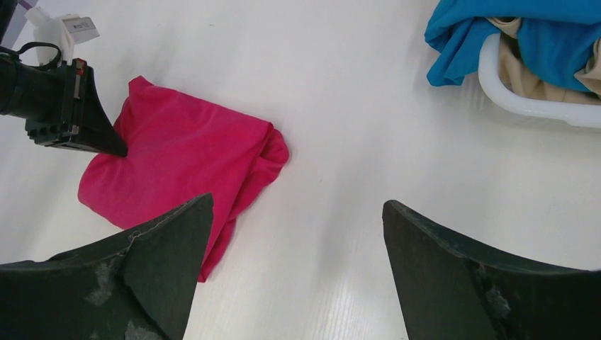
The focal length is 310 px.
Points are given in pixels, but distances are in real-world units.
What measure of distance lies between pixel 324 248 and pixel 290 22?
32.4cm

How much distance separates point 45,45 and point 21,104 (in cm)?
8.5

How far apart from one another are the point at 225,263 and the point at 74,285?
321 mm

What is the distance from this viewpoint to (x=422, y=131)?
13.82 inches

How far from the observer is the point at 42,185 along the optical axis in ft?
1.571

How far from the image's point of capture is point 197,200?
13.3 cm

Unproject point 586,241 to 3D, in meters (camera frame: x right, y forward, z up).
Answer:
(0.265, 0.283, -0.065)

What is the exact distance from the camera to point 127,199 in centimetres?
38.3

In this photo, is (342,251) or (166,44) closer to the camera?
(342,251)

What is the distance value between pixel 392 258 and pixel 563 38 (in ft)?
0.783

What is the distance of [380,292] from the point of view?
31.4 centimetres

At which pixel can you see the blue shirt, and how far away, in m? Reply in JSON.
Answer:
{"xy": [469, 51], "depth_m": 0.257}

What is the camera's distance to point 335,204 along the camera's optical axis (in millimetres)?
352

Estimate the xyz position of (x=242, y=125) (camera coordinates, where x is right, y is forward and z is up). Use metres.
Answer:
(-0.076, 0.387, 0.057)

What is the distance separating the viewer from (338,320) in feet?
1.039

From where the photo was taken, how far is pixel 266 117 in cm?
40.9

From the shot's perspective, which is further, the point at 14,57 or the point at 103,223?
the point at 103,223

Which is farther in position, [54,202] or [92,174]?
[54,202]
